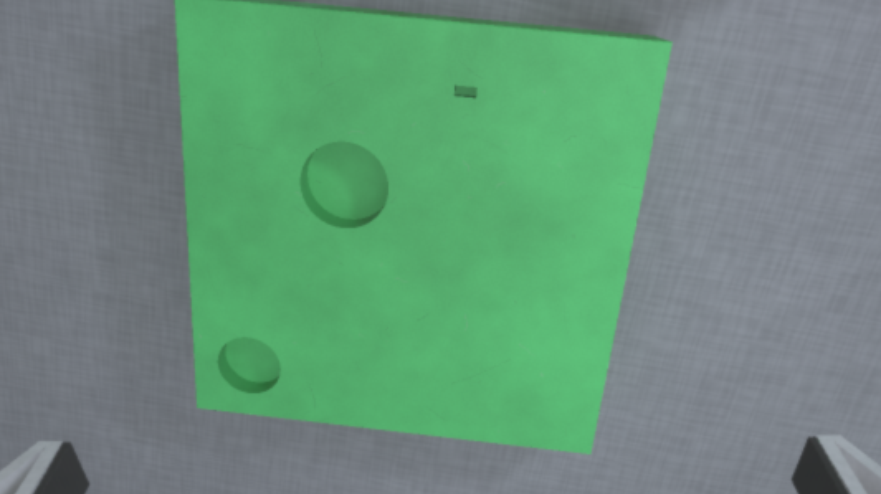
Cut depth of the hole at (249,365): 1.1cm
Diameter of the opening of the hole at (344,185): 3.9cm
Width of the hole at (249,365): 3.2cm
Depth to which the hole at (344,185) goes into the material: 1.3cm
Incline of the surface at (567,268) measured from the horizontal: 0 degrees
